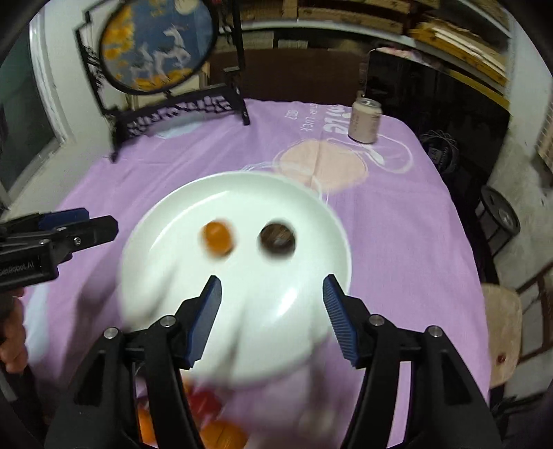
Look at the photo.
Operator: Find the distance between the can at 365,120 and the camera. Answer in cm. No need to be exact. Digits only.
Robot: 36
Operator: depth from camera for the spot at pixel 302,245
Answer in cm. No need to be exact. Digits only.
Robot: 24
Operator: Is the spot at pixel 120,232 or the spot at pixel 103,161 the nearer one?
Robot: spot at pixel 120,232
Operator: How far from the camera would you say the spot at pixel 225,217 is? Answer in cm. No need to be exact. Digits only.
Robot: 27
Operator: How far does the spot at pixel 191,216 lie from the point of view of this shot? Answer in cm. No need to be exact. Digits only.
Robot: 27
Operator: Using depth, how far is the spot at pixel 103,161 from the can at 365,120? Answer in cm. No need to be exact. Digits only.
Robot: 67
